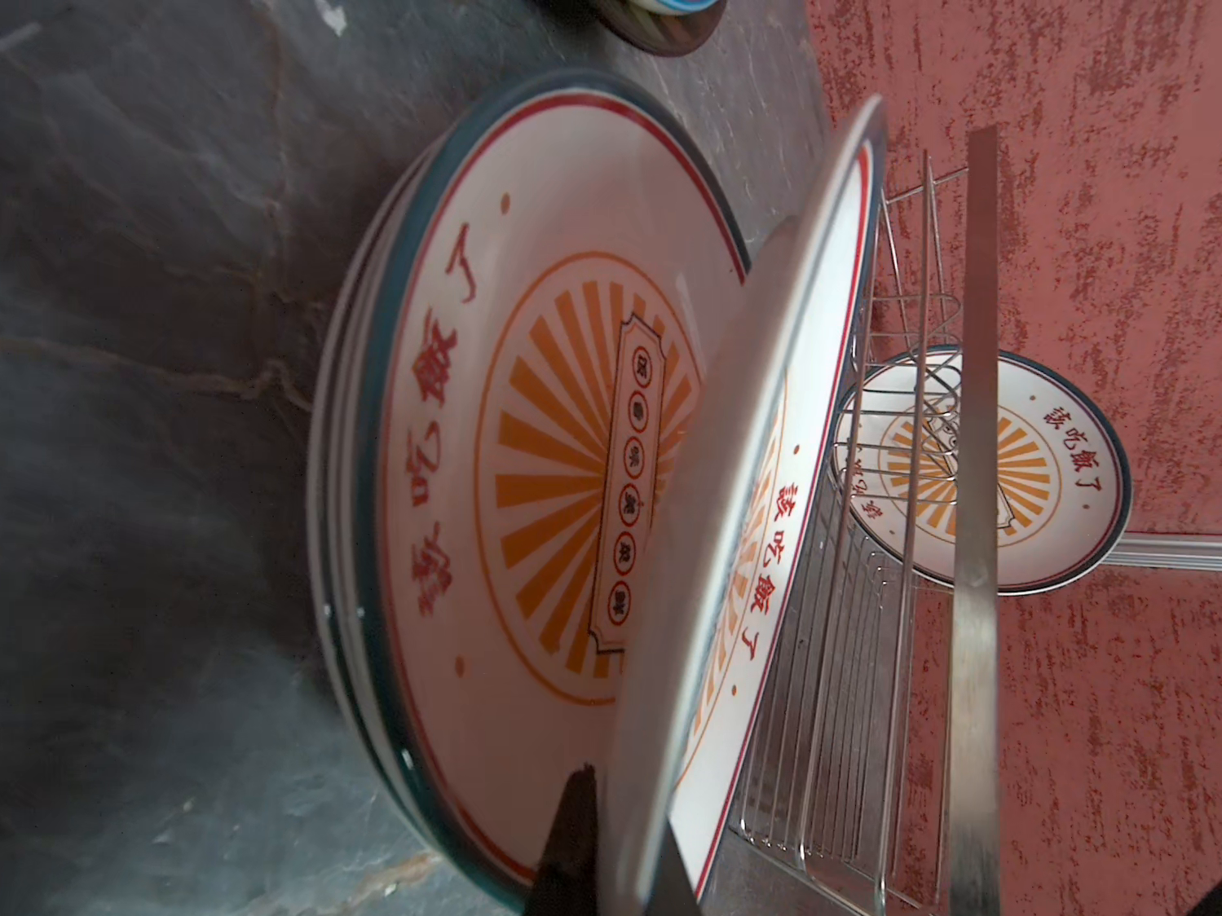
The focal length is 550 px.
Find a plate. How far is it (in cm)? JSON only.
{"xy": [563, 279], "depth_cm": 13.8}
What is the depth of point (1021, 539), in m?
0.348
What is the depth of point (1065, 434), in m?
0.370
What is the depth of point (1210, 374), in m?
0.543
